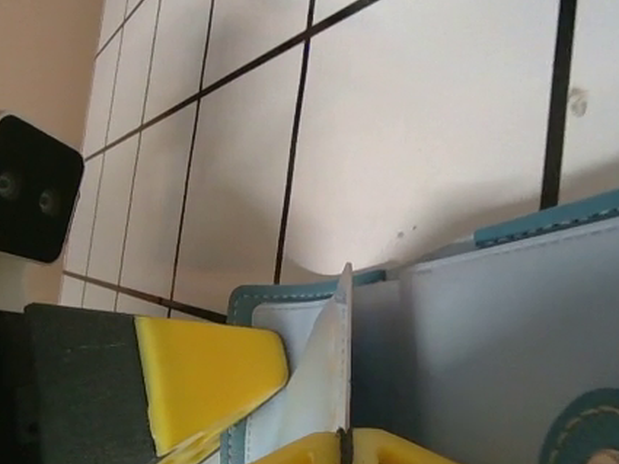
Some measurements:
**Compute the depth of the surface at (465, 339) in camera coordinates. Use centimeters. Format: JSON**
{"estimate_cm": 10.2}

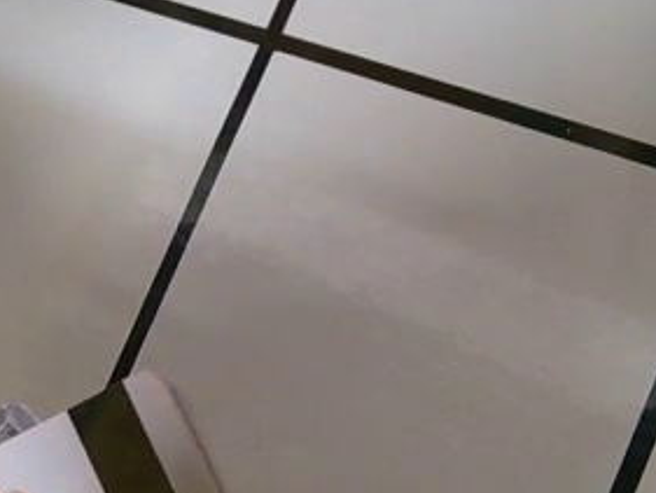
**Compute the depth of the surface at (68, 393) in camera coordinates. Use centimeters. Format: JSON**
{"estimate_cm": 19.6}

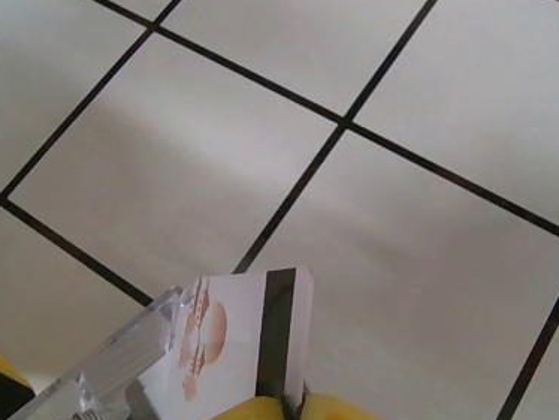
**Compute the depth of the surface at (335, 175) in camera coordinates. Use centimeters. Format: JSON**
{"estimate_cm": 22.6}

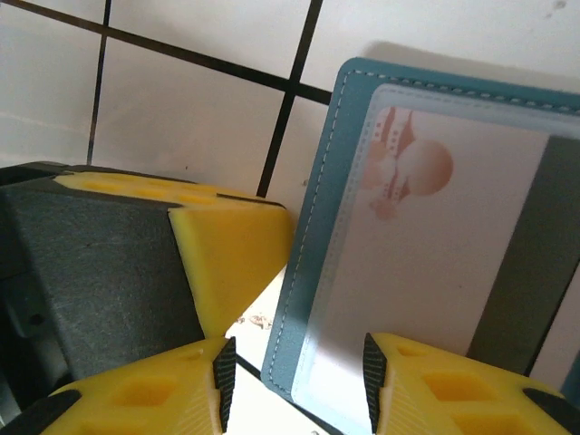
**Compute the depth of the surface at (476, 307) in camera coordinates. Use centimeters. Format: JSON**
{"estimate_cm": 8.3}

